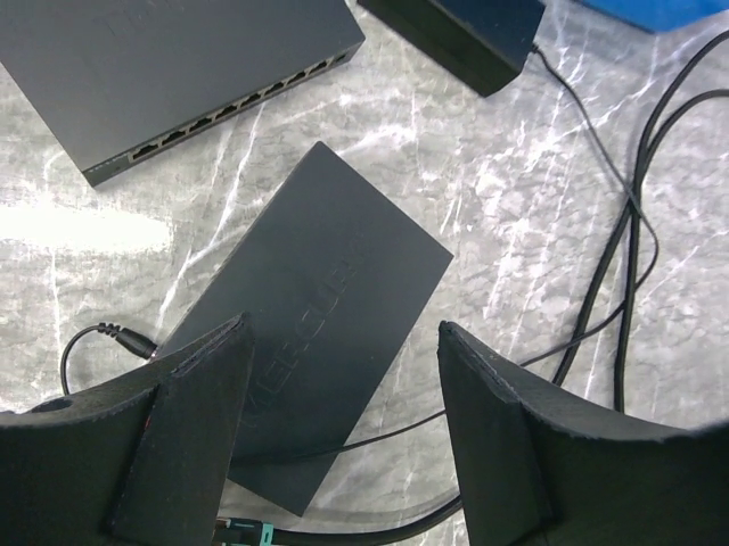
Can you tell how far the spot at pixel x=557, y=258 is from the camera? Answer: 321 millimeters.
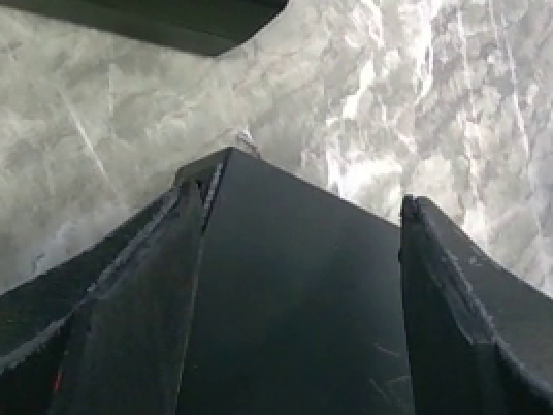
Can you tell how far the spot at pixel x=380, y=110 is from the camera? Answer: 212 millimeters.
